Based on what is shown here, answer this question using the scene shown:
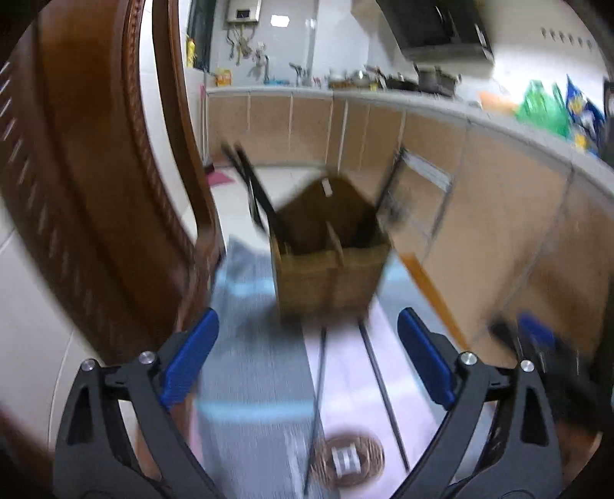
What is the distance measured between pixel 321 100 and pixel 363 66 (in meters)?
0.620

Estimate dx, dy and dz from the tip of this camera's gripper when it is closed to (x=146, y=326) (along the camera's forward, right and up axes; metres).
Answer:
(0.022, -0.132, -0.033)

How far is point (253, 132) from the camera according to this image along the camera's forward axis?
192.4cm

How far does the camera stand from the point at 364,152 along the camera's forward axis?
1360 mm

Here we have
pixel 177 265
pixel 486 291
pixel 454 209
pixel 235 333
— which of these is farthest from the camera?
pixel 454 209

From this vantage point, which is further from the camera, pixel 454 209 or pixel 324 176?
pixel 454 209

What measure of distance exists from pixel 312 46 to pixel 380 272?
2.429m

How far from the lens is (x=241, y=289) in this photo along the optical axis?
37.4 centimetres

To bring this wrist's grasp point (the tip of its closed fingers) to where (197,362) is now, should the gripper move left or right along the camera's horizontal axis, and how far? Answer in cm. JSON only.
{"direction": "left", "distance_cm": 4.6}

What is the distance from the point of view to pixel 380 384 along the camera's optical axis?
251mm

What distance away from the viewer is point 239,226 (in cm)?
130.2

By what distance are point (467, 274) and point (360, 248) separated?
570mm

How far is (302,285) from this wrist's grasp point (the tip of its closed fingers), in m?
0.138

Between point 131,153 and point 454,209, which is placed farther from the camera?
point 454,209

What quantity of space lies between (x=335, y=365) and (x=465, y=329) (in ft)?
2.045

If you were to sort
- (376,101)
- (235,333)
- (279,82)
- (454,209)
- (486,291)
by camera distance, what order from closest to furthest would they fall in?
(235,333) → (486,291) → (454,209) → (376,101) → (279,82)

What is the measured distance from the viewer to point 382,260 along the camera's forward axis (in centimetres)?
27.2

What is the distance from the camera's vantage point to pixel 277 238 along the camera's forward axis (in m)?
0.278

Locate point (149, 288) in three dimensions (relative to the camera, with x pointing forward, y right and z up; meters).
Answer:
(0.171, -0.138, -0.039)

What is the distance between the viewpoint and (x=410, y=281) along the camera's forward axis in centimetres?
39.7

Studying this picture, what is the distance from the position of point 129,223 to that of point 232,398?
0.224m

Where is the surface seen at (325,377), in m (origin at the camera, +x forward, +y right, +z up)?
(0.263, 0.024, -0.170)

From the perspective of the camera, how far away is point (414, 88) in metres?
1.180

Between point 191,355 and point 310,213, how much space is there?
0.743ft

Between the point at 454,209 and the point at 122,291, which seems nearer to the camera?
the point at 122,291

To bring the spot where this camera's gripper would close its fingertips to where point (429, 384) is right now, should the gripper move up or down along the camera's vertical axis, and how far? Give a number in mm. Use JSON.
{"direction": "down", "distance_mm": 18}

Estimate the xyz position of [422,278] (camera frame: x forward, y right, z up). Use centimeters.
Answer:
(42.7, 23.1, -6.9)
